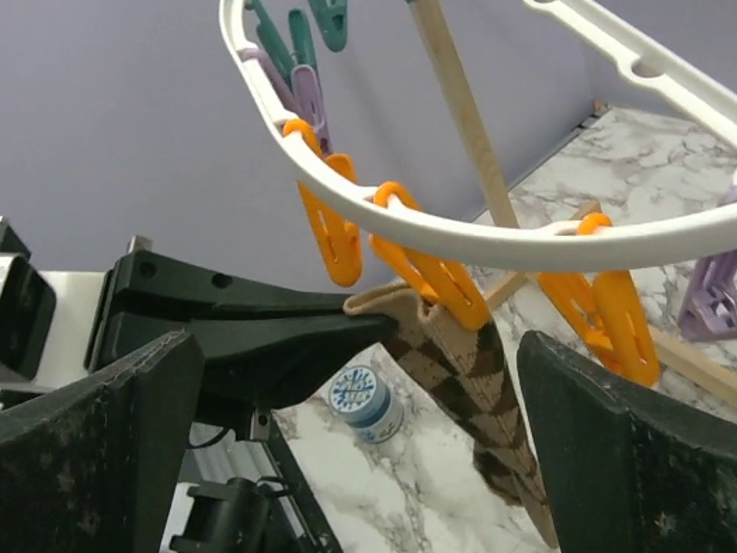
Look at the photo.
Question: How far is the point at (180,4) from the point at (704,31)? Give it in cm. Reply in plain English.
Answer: Around 62.8 centimeters, point to point.

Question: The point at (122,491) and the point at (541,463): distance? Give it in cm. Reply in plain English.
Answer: Around 9.0 centimeters, point to point.

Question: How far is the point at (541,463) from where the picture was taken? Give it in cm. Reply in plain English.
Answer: Estimated at 12.8 centimeters.

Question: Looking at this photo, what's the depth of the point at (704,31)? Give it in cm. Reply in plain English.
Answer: Around 67.5 centimeters.

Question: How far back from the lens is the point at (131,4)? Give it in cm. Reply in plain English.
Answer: It's 55.7 centimeters away.

